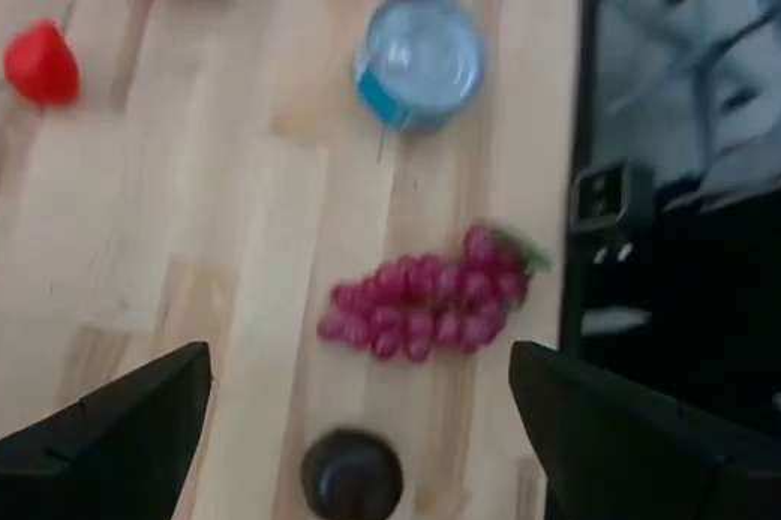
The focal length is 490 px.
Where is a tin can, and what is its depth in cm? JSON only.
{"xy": [417, 59], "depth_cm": 31.5}
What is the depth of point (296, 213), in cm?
31.3
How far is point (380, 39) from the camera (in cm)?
31.1
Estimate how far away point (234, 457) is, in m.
0.28
